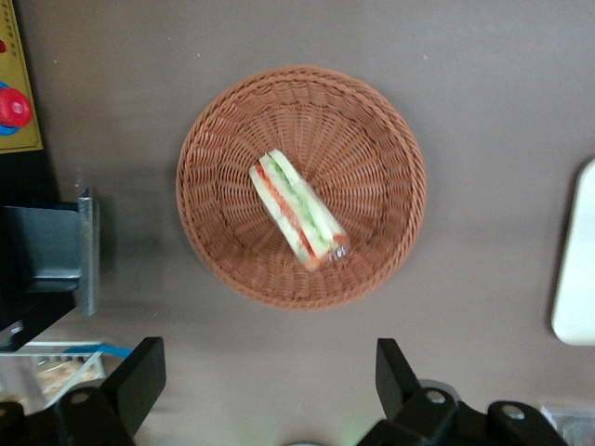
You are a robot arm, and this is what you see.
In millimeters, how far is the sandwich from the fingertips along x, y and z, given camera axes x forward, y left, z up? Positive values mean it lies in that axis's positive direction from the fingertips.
[223, -10, 72]
